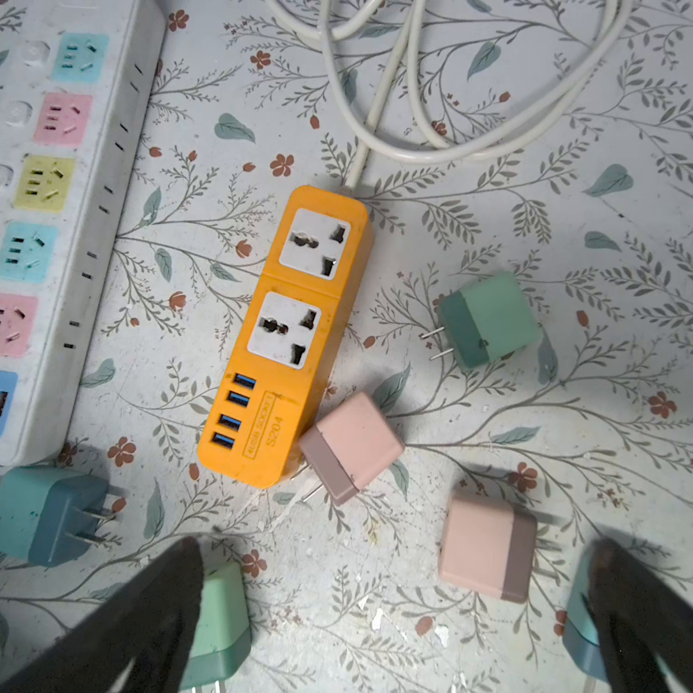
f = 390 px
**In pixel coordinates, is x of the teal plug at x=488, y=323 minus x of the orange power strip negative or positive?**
positive

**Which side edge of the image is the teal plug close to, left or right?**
right

